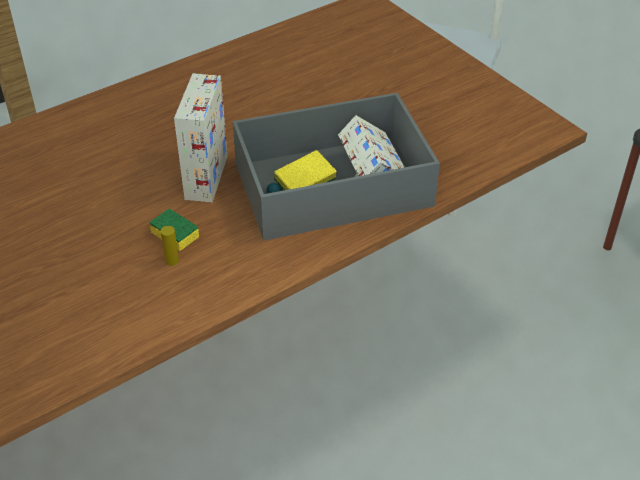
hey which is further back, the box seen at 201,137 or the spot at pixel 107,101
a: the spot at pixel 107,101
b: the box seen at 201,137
a: the spot at pixel 107,101
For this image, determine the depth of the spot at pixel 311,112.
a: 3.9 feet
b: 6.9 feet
b: 6.9 feet
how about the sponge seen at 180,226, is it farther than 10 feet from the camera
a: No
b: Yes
a: No
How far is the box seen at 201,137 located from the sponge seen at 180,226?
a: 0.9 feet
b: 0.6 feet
b: 0.6 feet
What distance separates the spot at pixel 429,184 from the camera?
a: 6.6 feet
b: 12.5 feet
a: 6.6 feet
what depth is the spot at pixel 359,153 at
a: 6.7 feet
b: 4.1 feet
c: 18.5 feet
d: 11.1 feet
a: 6.7 feet
